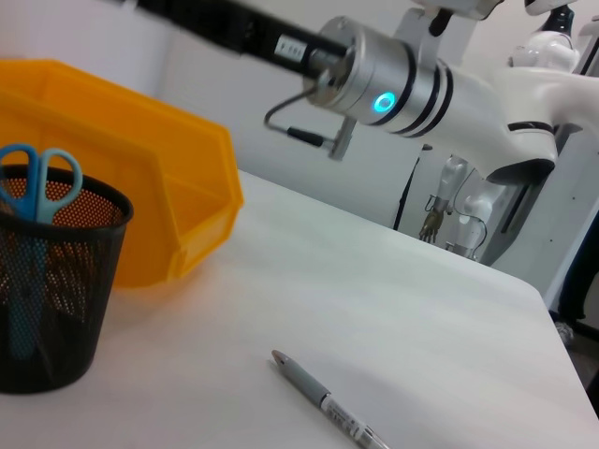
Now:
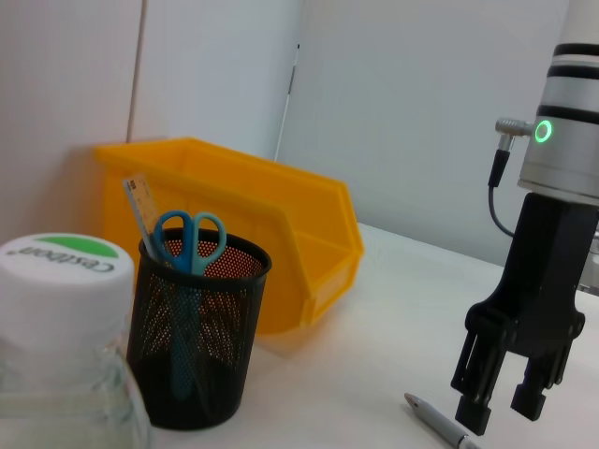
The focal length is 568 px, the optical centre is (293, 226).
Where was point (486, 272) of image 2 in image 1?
[366, 229]
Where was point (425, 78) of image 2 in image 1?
[319, 25]
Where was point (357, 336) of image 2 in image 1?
[229, 290]
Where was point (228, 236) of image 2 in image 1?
[85, 178]
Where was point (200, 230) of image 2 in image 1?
[50, 169]
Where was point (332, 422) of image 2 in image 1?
[194, 381]
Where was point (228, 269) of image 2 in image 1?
[84, 216]
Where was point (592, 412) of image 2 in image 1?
[448, 368]
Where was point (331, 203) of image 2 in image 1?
[211, 149]
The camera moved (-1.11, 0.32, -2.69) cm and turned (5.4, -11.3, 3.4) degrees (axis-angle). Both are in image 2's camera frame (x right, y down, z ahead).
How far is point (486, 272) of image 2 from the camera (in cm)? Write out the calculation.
In image 1: (366, 229)
Lens distortion: small
With the camera's turn undone = (366, 229) rotated by (-5.4, 11.3, -3.4) degrees = (487, 276)
Disparity in y = 276 − 272 = 4 px, too small to triangulate
Depth ≈ 76.8 cm
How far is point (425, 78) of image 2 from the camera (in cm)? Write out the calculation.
In image 1: (319, 25)
Lens distortion: small
With the camera's turn undone = (319, 25) rotated by (-5.4, 11.3, -3.4) degrees = (421, 75)
Disparity in x = 421 − 425 = -4 px, too small to triangulate
Depth ≈ 84.1 cm
